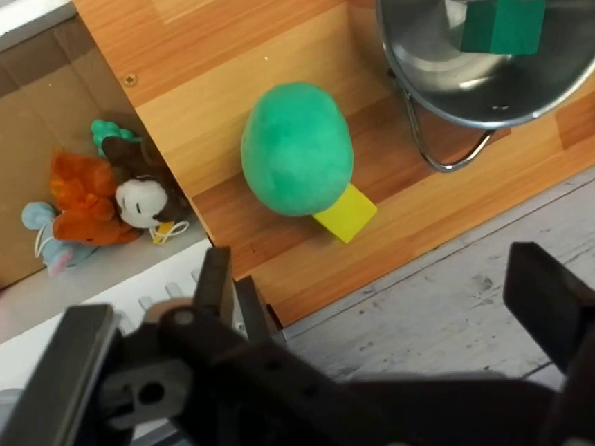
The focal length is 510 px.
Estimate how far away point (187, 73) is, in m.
0.275
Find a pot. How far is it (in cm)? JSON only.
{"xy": [576, 58], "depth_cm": 25.4}
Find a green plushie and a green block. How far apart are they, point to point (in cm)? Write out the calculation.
Green plushie: at (297, 145), depth: about 23.8 cm
Green block: at (503, 25), depth: about 25.9 cm
Difference across the image: about 12.3 cm
Depth difference = 25.9 - 23.8 = 2.1 cm
Total distance = sqrt(difference across the image^2 + depth difference^2) = sqrt(12.3^2 + 2.1^2) = 12.5 cm
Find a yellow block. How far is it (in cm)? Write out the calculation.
Location: (346, 216)
Edges: (328, 231), (363, 194)
Size in the image = sqrt((363 - 328)^2 + (231 - 194)^2) = 51 px
Real size: about 2.9 cm
Distance = focal length * real size / size in the image = 510 * 2.9 / 51 = 29.0 cm
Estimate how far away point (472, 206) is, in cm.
32.9
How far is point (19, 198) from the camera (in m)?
0.375
